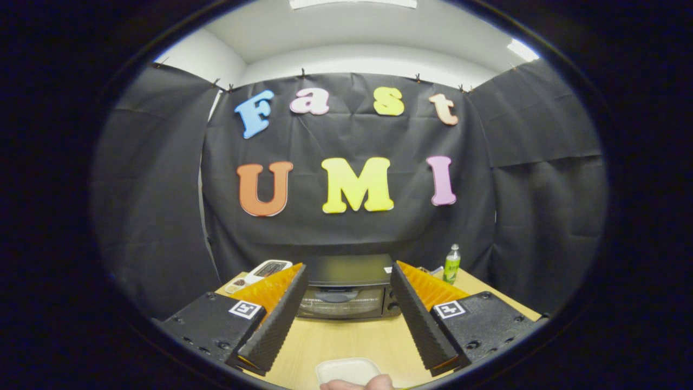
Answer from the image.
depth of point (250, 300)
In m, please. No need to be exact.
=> 0.07m
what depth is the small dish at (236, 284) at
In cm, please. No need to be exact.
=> 51cm
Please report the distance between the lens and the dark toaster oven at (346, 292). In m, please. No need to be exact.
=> 0.39m
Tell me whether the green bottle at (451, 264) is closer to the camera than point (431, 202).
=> yes
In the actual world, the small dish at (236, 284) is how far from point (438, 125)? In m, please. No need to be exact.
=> 1.46m
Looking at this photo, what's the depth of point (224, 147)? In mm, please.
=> 753mm
